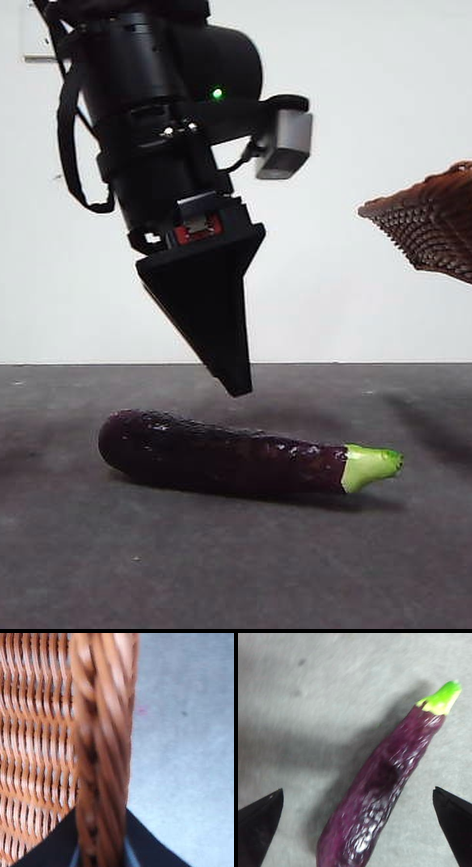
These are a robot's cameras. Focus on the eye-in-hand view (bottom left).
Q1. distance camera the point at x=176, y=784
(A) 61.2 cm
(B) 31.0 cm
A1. (B) 31.0 cm

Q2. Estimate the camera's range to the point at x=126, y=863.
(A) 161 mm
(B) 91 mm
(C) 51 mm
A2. (B) 91 mm

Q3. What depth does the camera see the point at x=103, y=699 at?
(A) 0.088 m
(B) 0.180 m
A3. (A) 0.088 m

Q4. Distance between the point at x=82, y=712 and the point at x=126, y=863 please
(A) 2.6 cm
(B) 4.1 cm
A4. (B) 4.1 cm

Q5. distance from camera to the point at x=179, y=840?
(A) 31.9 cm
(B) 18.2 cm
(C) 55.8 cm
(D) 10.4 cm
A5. (A) 31.9 cm

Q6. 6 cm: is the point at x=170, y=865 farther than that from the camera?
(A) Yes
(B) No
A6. (A) Yes

